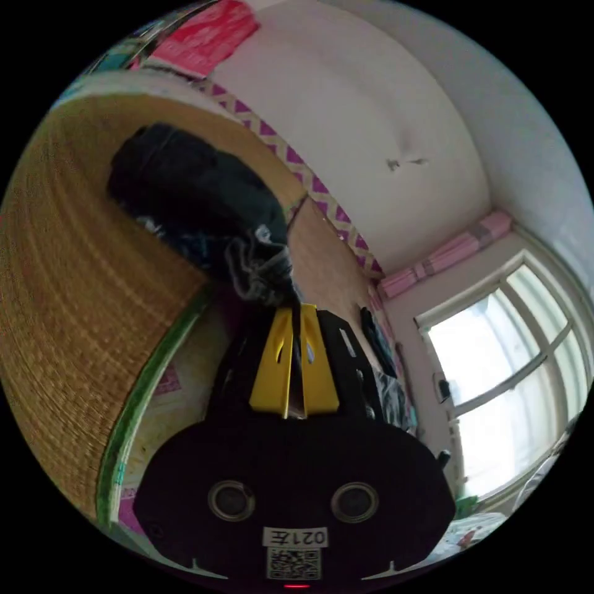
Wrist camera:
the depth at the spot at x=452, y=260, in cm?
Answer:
The camera is 161.0 centimetres from the spot at x=452, y=260.
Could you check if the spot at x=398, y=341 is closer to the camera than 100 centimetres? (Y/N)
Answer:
N
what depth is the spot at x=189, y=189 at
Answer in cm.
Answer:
It's roughly 20.8 centimetres from the lens.
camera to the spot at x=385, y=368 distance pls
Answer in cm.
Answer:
Roughly 83.9 centimetres from the viewpoint.
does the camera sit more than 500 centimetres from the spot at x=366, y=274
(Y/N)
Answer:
N
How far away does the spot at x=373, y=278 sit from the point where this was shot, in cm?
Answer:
I'd estimate 229.0 centimetres.
